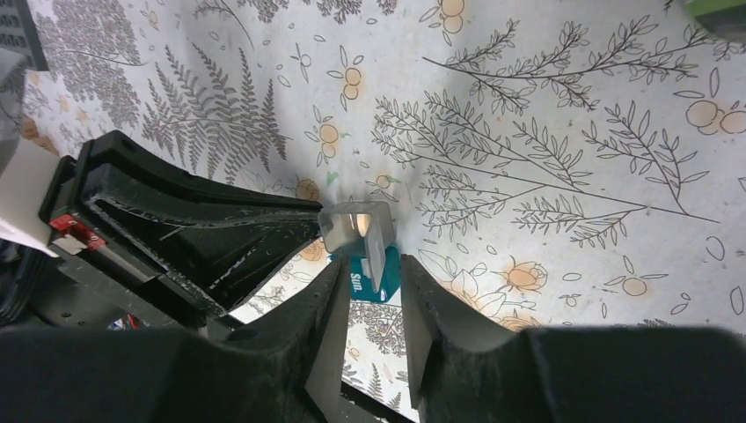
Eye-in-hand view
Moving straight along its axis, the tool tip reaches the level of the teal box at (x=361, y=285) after 2.9 centimeters.
